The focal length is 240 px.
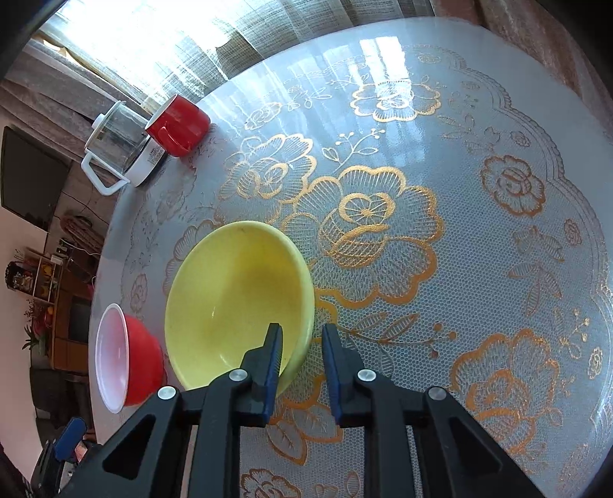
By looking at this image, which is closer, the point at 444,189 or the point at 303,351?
the point at 303,351

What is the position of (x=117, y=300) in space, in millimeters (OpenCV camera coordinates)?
(-300, 55, 293)

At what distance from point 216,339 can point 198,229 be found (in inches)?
4.95

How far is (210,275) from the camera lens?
0.547 feet

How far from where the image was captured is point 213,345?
16.2cm

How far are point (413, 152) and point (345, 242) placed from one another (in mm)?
91

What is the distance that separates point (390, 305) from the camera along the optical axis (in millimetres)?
129

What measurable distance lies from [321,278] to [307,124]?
166 mm

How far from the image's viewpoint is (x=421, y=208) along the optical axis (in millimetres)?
137

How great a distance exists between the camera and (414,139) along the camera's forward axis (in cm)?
15.3

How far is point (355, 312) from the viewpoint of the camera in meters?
0.137

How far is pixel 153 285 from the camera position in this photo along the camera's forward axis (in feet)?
0.803

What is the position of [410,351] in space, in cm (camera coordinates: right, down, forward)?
(6.1, 4.7, 11.5)

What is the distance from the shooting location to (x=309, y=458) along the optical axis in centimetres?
11.5

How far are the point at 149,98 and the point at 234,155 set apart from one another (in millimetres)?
723

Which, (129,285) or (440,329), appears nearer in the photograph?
(440,329)

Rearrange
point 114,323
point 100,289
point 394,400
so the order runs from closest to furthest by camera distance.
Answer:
point 394,400 → point 114,323 → point 100,289
